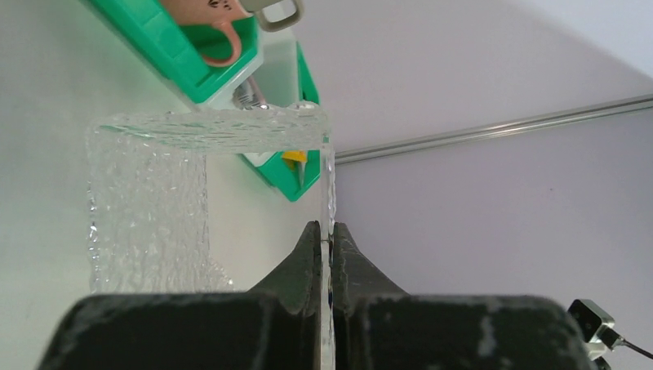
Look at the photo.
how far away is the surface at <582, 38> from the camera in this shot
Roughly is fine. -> 0.70 meters
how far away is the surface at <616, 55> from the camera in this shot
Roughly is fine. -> 0.75 meters
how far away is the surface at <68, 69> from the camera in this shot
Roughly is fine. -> 0.21 meters
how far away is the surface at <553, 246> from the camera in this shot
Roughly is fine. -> 0.81 meters
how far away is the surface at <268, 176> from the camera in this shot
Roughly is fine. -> 0.42 meters
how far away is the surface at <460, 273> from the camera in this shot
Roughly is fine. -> 0.83 meters
